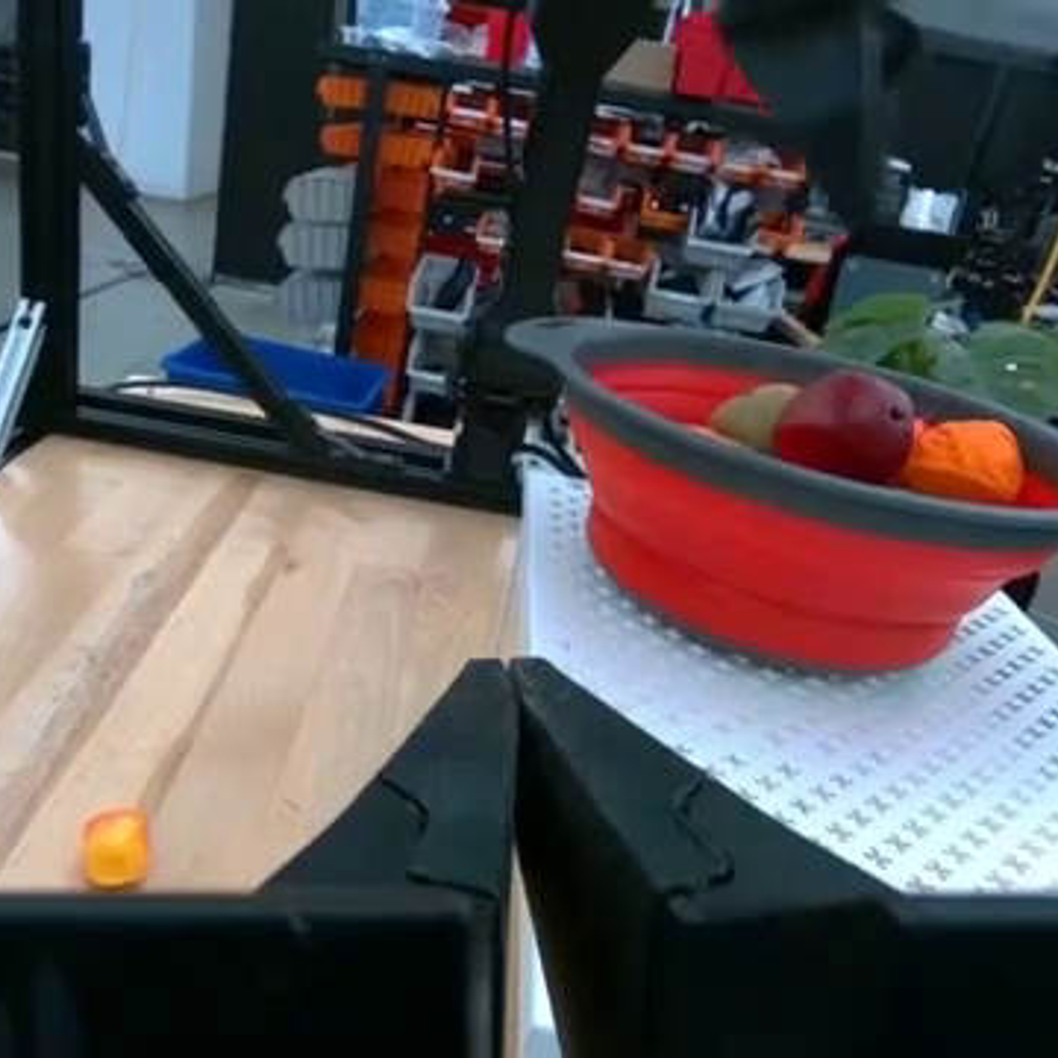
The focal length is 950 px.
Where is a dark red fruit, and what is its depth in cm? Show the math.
Location: (847, 424)
Endpoints: (785, 407), (913, 439)
Span in the image = sqrt((913 - 785)**2 + (439 - 407)**2) = 132 px
Real span ~ 4.4 cm
Distance = focal length * real span / span in the image = 950 * 4.4 / 132 = 31.7 cm
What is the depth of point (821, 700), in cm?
30.9
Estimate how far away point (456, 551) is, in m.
0.69
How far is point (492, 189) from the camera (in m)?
2.69
